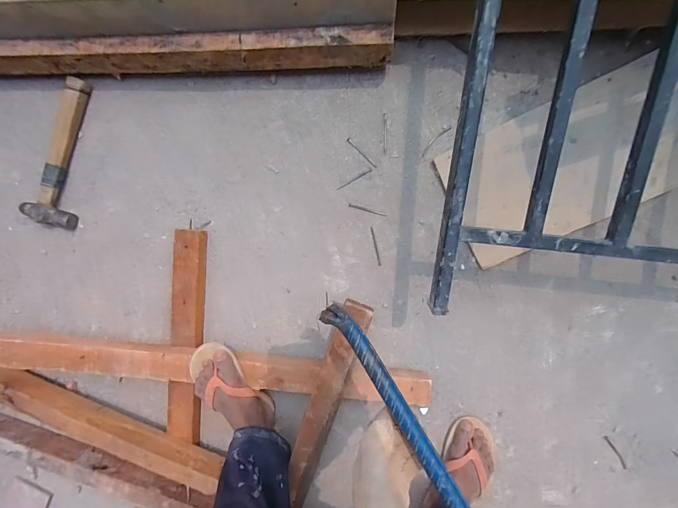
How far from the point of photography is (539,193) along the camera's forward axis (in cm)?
46.8

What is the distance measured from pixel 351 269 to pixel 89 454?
68.8cm

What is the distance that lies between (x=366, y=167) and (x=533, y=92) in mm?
329

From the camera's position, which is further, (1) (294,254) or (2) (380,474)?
(1) (294,254)

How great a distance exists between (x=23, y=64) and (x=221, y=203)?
0.444 metres

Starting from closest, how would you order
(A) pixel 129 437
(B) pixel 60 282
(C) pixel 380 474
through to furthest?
(C) pixel 380 474 < (A) pixel 129 437 < (B) pixel 60 282

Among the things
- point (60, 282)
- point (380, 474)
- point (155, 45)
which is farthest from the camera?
point (60, 282)

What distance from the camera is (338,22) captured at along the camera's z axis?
0.567 metres

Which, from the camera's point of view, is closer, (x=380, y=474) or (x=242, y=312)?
(x=380, y=474)

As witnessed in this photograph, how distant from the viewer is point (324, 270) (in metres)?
0.702

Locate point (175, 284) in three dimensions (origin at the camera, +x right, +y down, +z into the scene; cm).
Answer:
(-32.5, 6.0, 69.1)

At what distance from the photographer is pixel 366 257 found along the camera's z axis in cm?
69.2

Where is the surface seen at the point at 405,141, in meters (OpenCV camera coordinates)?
(0.126, -0.216, 0.664)

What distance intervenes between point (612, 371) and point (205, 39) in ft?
3.147

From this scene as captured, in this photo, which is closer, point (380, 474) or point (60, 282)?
point (380, 474)

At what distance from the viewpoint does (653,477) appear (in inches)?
26.80

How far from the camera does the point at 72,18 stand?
58.1 cm

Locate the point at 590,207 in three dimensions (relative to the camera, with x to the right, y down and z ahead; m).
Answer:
(0.461, -0.086, 0.637)

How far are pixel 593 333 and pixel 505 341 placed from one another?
0.165 m

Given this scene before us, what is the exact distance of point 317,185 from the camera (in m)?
0.685

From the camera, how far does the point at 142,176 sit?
0.710 m

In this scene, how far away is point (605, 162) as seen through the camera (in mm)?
618

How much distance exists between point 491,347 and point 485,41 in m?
0.531
